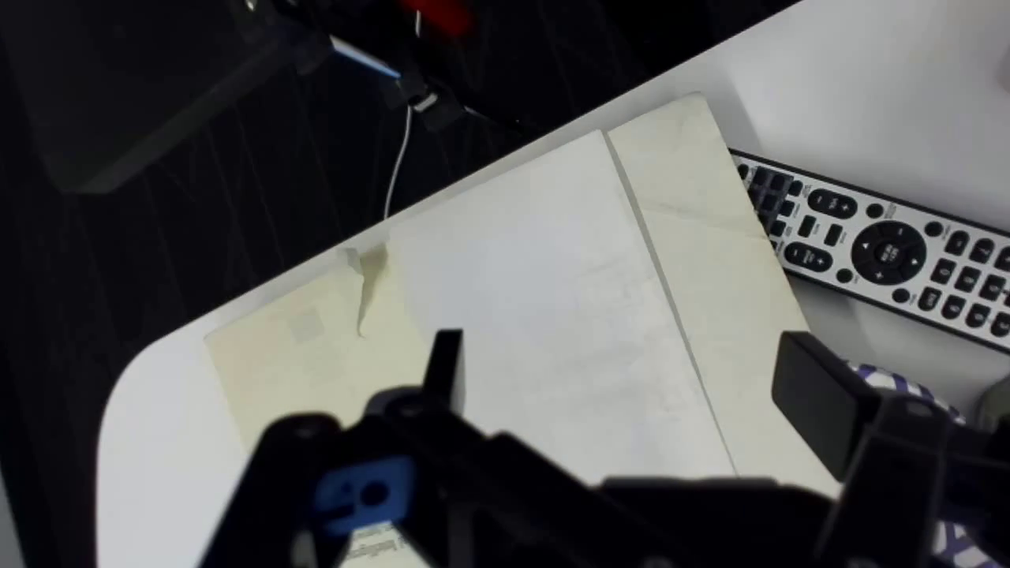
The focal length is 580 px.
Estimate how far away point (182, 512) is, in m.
0.476
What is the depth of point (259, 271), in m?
1.365
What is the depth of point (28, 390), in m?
1.722
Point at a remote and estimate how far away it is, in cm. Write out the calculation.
Position in the image: (906, 257)
Edges: (853, 297), (890, 197)
Size in pixels = sqrt((890 - 853)^2 + (297 - 197)^2) = 107 px
Real size ≈ 5.0 cm
Distance = focal length * real size / size in pixels = 580 * 5.0 / 107 = 27.1 cm
